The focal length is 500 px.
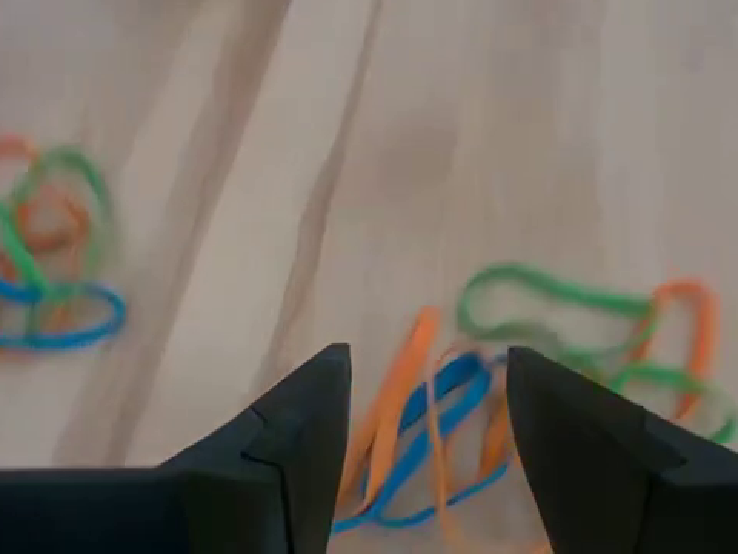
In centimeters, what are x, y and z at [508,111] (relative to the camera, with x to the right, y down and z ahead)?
(6.5, -7.7, 23.0)

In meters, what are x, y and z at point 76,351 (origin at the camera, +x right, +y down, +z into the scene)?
(-0.107, 0.027, 0.186)

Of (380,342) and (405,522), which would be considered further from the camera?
(380,342)

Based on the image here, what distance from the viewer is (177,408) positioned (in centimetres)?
17.7

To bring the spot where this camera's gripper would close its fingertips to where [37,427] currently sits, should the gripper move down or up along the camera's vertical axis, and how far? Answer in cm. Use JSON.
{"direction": "down", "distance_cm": 3.3}

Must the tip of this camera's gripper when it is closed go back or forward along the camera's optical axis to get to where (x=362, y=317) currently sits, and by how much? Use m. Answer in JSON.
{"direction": "forward", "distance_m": 0.081}

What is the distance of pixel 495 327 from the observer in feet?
0.613

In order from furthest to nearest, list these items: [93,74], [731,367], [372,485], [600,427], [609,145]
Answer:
1. [93,74]
2. [609,145]
3. [731,367]
4. [372,485]
5. [600,427]

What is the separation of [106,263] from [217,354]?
0.201ft

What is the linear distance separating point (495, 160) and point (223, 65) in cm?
13.9

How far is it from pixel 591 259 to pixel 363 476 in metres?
0.122

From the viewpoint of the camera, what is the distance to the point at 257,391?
7.04 inches

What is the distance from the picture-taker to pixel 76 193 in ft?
0.704

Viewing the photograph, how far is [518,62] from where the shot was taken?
0.243 m

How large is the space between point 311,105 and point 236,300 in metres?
0.100

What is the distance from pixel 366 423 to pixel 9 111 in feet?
0.715

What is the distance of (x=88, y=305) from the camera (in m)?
0.193

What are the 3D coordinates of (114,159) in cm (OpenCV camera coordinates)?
(-11.1, -5.2, 22.2)

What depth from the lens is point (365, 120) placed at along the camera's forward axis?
0.752 ft

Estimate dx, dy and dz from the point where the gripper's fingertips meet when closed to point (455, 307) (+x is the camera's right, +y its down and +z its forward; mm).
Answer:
(19, -7, 82)

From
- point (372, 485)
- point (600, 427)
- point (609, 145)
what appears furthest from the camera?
point (609, 145)

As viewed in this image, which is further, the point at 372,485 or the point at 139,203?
the point at 139,203

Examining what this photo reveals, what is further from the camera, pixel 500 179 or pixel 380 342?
pixel 500 179

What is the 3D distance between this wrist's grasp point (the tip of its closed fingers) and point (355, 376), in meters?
0.076

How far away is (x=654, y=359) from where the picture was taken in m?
0.181

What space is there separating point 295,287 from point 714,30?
252 mm

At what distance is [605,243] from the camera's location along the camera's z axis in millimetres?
201
